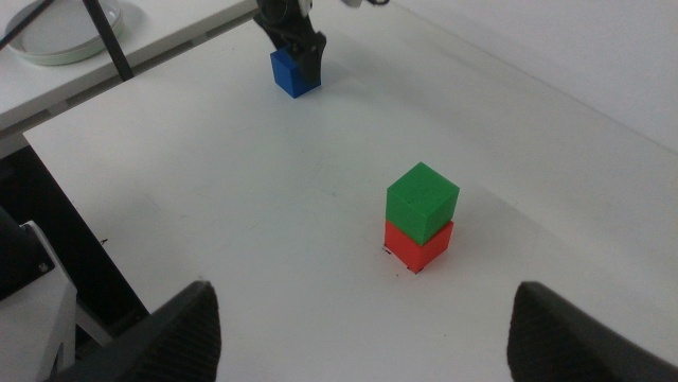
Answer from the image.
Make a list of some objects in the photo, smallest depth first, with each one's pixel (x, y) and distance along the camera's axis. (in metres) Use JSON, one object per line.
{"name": "green cube", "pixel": [422, 201], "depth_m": 0.442}
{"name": "red cube", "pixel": [415, 257], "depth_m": 0.496}
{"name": "plate", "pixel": [65, 33], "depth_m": 0.785}

